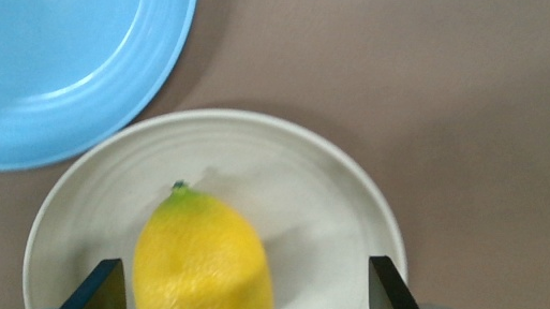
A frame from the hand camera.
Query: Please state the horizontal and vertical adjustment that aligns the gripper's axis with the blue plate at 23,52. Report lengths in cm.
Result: 11.5 to the left, 8.4 up
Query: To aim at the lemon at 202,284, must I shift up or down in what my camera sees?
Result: down
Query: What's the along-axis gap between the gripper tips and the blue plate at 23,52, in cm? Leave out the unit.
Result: 5.4
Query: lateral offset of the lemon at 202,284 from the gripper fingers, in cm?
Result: 2.0 to the left
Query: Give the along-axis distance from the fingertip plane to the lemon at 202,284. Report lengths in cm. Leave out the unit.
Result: 0.9
